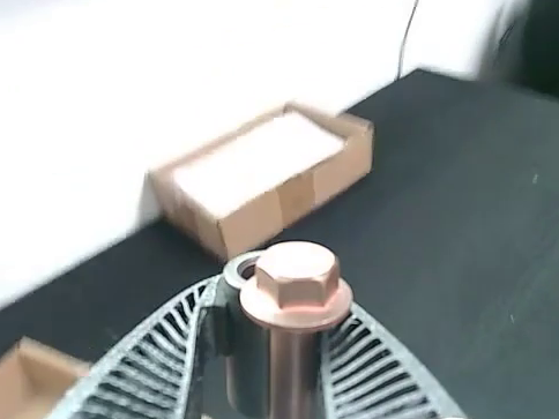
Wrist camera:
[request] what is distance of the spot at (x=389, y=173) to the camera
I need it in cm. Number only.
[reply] 59.4
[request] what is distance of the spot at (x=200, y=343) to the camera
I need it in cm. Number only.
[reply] 10.7
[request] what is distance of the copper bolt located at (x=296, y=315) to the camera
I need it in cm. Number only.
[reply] 10.2
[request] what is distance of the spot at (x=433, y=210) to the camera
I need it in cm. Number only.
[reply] 53.1
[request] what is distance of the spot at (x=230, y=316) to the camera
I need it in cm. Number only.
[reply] 11.6
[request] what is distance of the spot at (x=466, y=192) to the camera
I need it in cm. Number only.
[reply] 55.7
